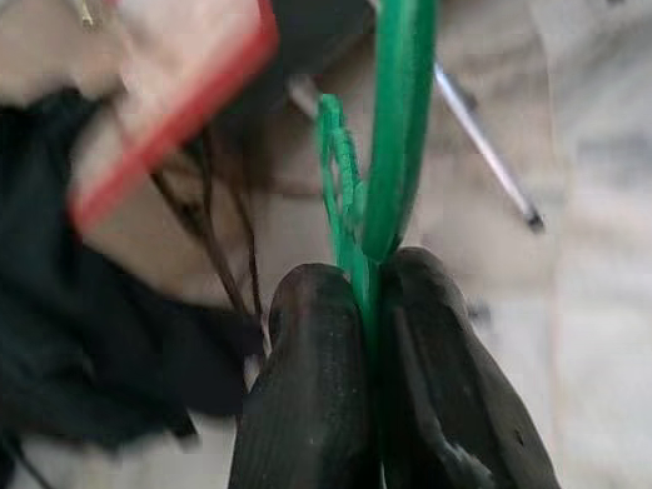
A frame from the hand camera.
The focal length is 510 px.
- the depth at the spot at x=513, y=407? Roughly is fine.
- 6 cm
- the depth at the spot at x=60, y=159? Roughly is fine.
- 50 cm
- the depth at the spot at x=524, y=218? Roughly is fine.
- 96 cm
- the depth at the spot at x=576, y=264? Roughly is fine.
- 88 cm
